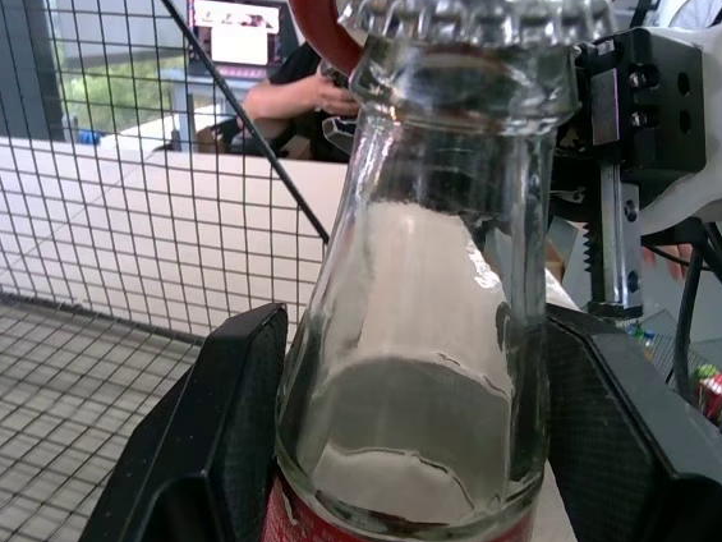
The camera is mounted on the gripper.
Input: How much distance separates the camera from the point at <185, 385>?
Options: 0.070 m | 0.034 m
Output: 0.070 m
Input: How much distance separates the camera from the point at <523, 269>?
Options: 0.076 m | 0.046 m | 0.125 m | 0.205 m
Output: 0.076 m
Input: How much distance separates the camera from the point at <263, 349>?
Options: 0.164 m | 0.080 m
Output: 0.080 m
Input: How much distance separates the camera from the point at <555, 313>?
Options: 0.049 m | 0.028 m | 0.085 m | 0.016 m
Output: 0.085 m
Input: How much distance separates the camera from the point at <545, 412>?
Options: 0.040 m | 0.078 m | 0.021 m
Output: 0.078 m
